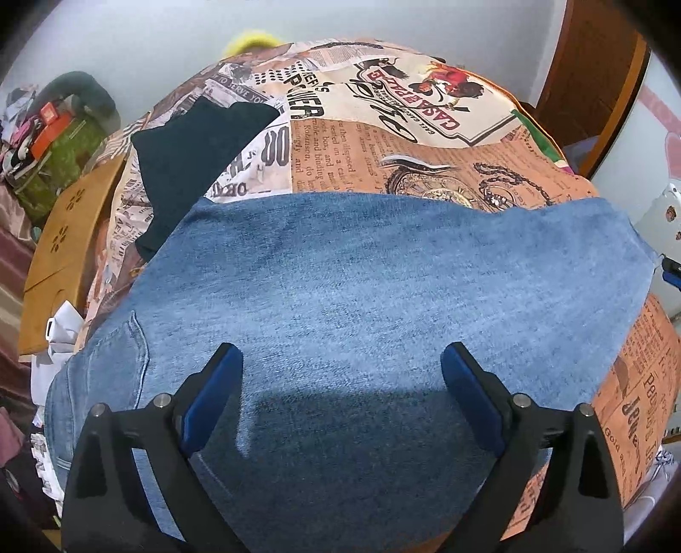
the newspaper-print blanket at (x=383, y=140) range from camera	29.7 centimetres
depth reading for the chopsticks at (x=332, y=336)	Chopsticks not visible
